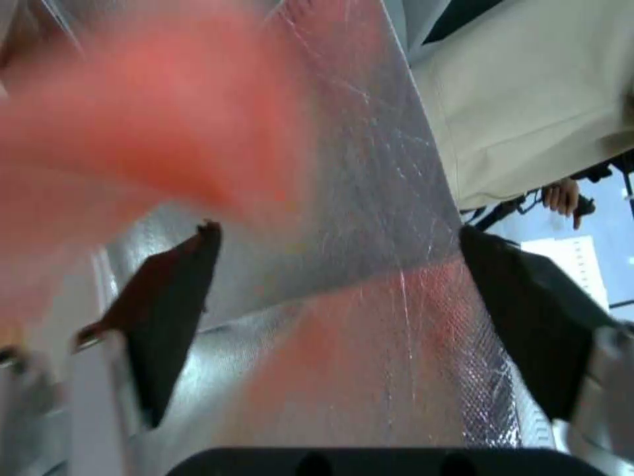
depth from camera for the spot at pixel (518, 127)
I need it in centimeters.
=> around 62.9 cm
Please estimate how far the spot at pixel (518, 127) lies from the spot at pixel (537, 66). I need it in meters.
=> around 0.093 m
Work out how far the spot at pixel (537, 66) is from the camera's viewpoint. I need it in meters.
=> around 0.616 m
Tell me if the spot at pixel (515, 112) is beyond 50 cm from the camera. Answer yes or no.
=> yes
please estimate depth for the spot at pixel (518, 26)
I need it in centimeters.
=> around 63.3 cm
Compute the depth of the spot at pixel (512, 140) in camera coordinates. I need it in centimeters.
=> around 64.0 cm
